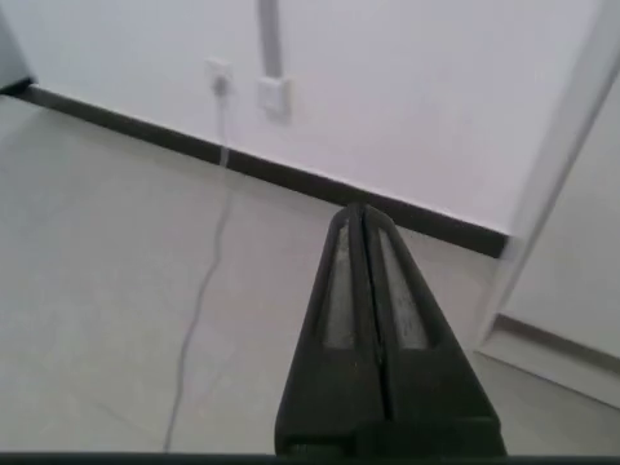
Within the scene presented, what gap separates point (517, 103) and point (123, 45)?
1005mm

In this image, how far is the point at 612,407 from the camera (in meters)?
0.75

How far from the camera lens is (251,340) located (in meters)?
0.90

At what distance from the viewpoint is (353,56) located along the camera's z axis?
87.6 cm

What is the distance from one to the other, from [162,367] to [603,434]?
33.82 inches

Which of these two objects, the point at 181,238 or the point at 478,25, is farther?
the point at 181,238

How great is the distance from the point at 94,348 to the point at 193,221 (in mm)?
391

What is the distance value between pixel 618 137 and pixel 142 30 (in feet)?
3.52

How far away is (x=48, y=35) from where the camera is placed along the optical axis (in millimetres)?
1254

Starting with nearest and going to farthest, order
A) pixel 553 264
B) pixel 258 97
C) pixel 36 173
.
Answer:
1. pixel 553 264
2. pixel 258 97
3. pixel 36 173

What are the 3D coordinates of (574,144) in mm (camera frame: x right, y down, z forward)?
(327, -110, 503)

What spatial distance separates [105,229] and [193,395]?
22.37 inches

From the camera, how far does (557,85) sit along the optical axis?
0.73 metres

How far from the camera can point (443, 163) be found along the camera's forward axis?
3.088ft

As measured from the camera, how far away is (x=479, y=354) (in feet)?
2.74

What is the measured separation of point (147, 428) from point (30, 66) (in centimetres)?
124.1

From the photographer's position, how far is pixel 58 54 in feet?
4.24

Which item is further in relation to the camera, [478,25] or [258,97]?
[258,97]

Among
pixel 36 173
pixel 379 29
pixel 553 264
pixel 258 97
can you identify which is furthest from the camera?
pixel 36 173

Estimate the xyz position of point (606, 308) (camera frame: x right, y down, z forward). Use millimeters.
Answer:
(482, 123, 655)

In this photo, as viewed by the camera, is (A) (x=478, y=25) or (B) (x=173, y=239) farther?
(B) (x=173, y=239)

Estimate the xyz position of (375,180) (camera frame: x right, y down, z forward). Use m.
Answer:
(0.165, -0.133, 1.061)

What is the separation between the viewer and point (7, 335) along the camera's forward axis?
0.96 m
